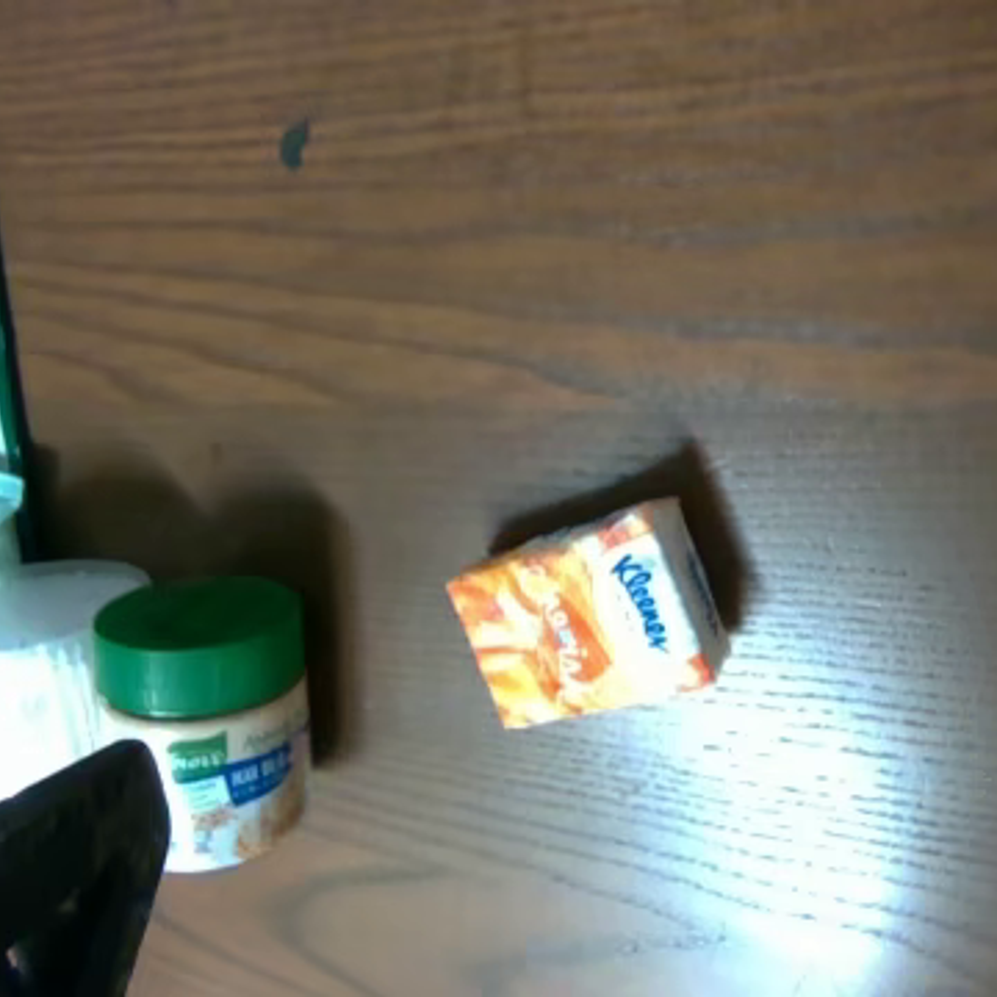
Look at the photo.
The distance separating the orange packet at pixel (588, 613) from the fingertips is 6 in.
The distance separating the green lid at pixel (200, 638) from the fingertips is 9 in.
